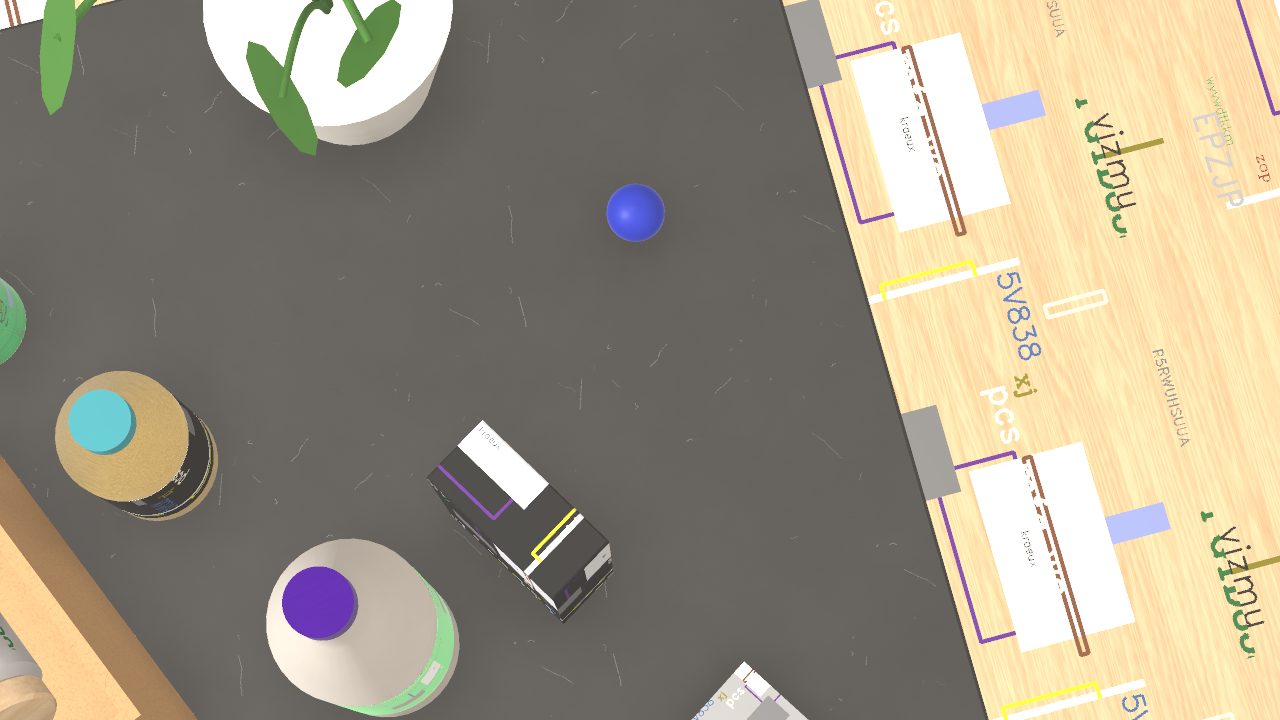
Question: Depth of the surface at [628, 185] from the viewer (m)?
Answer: 1.41

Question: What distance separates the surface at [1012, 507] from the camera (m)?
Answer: 2.31

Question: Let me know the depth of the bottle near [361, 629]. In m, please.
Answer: 1.14

